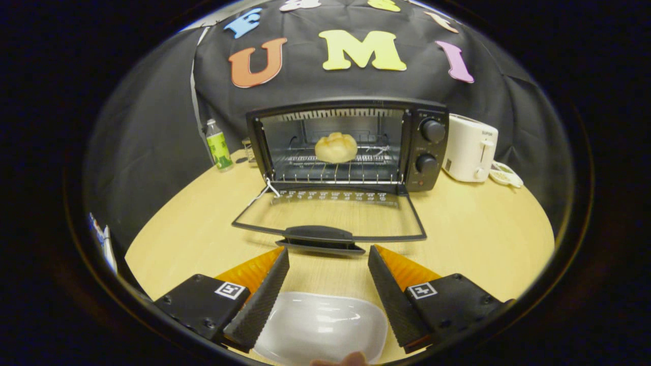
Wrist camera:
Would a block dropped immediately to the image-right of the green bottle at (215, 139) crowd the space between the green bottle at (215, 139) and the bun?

yes

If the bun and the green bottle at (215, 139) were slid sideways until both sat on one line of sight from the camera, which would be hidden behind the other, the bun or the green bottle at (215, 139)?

the green bottle

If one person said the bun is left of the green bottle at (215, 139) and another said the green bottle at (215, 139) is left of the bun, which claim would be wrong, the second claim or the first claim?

the first claim

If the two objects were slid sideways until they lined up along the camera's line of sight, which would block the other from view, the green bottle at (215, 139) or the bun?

the bun

